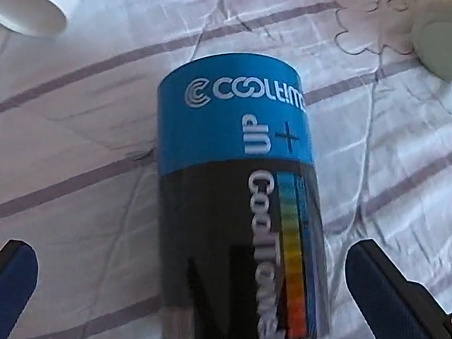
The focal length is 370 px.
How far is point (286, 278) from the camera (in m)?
0.11
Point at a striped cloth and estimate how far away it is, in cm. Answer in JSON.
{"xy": [30, 140], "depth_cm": 18.7}
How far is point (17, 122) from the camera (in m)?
0.19
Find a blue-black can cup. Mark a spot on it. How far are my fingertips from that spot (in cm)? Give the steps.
Where the fingertips would meet: at (188, 234), depth ~ 13.1 cm
Blue-black can cup: at (242, 241), depth ~ 11.2 cm
Forward = object depth - fingertip depth = 11.2 - 13.1 = -1.9 cm
Right of the fingertips ~ 1.7 cm
Down from the fingertips ~ -0.2 cm
Distance = sqrt(forward**2 + right**2 + down**2) = sqrt((-1.9)**2 + 1.7**2 + (-0.2)**2) = 2.6 cm
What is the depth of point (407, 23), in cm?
22.6
